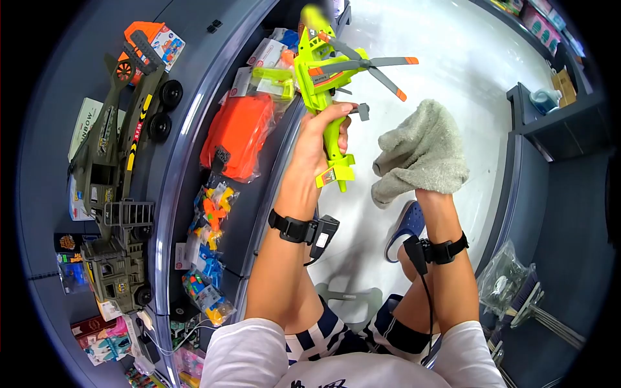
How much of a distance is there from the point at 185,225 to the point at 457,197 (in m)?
1.368

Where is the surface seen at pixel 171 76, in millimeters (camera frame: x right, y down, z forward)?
(-399, -332, 349)

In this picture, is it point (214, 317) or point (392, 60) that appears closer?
point (392, 60)

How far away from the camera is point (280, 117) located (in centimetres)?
73.2

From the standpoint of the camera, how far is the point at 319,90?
0.766 feet

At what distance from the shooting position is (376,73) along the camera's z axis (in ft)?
0.607

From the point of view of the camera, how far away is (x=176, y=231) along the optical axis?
0.734m

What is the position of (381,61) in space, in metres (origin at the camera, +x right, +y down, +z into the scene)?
(0.070, -0.154, 0.176)

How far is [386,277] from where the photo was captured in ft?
2.855

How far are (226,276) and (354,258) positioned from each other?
2.009 feet

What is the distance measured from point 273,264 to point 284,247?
0.034 m

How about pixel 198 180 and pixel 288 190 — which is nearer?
pixel 288 190

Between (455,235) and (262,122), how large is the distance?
723mm

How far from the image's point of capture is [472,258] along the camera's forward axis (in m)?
0.812

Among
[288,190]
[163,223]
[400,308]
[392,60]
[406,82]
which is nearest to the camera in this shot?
[392,60]

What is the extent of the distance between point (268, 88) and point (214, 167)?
40.0cm

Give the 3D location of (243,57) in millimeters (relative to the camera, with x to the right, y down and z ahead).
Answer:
(-351, -665, 709)

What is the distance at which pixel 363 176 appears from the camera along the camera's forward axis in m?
0.876

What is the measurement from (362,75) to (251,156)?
0.667 meters

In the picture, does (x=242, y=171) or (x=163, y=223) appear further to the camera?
(x=242, y=171)

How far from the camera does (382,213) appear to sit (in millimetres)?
879

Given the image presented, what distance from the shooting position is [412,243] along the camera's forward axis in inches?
11.65

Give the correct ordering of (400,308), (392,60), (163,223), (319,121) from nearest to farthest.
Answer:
(392,60) < (319,121) < (163,223) < (400,308)
